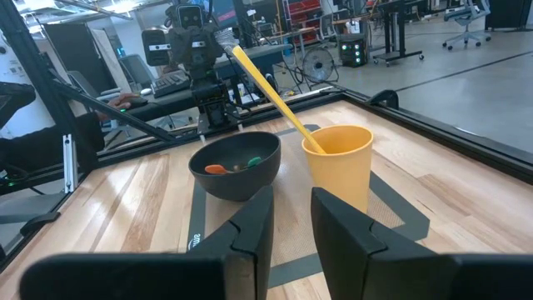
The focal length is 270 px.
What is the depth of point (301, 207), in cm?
38.1
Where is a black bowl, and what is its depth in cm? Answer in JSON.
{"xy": [234, 187], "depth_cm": 37.2}
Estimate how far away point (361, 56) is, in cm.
468.4
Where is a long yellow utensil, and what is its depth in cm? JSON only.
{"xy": [241, 57], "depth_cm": 19.5}
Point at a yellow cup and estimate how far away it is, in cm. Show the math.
Position in the image: (339, 167)
Edges: (309, 165), (369, 169)
Apparent size = √((369 − 309)² + (169 − 165)²) = 60 px
Real size ≈ 6.7 cm
Depth = focal length × real size ÷ apparent size = 270 × 6.7 ÷ 60 = 30.1 cm
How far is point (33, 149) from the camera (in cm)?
73.1
